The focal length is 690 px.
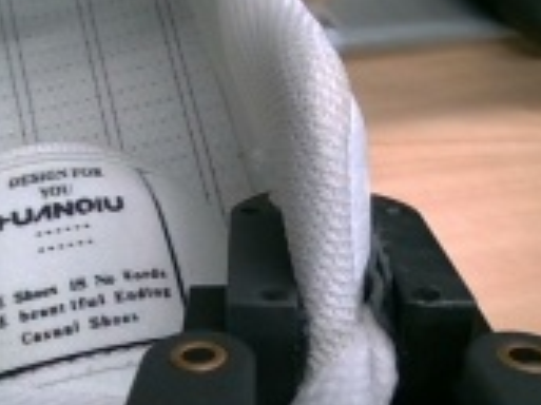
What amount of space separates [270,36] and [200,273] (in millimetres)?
56

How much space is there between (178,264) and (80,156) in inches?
1.48

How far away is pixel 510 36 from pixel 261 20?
0.857 feet

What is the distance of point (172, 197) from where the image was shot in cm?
14.9

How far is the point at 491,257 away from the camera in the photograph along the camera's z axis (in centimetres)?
26.6

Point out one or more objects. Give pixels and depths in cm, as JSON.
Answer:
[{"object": "insole label", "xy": [61, 267], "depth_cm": 13.3}]

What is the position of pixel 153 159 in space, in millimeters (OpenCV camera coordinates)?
(-27, -10, 158)

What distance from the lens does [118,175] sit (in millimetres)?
150

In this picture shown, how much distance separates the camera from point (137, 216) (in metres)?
0.143

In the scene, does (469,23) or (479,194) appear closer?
(479,194)

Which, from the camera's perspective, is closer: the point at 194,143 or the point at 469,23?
the point at 194,143

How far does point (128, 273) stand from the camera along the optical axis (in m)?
0.132

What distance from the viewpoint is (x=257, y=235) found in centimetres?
9.6

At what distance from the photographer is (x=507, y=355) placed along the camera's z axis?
74mm

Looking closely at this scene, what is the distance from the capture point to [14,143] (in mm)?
159

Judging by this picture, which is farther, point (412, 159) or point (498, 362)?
point (412, 159)

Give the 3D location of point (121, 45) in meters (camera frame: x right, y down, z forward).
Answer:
(-0.036, -0.038, 0.168)
